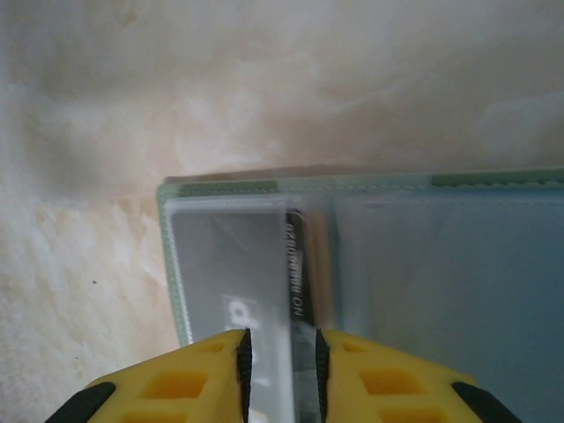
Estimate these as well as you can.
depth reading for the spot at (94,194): 17cm
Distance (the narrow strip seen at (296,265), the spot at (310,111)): 4cm
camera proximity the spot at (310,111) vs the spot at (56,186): the spot at (310,111)
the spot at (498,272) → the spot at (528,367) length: 2cm
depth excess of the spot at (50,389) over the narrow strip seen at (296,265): 17cm
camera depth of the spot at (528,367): 8cm
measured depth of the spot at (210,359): 7cm
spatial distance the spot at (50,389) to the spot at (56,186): 19cm
